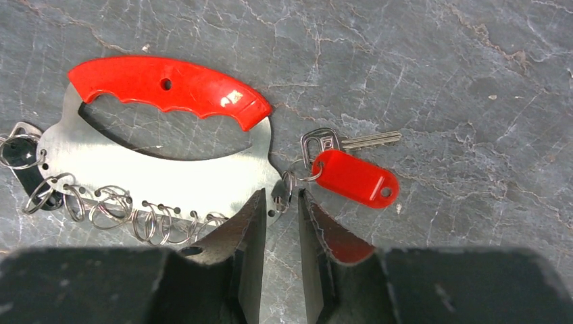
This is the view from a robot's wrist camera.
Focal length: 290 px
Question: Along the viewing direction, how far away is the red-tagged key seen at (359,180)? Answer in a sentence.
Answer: The red-tagged key seen at (359,180) has a depth from the camera of 6.2 inches.

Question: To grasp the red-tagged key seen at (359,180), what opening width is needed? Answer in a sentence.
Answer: A grasp on the red-tagged key seen at (359,180) requires a jaw opening of about 0.8 inches.

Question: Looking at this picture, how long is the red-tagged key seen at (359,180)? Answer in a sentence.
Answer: The length of the red-tagged key seen at (359,180) is about 1.9 inches.

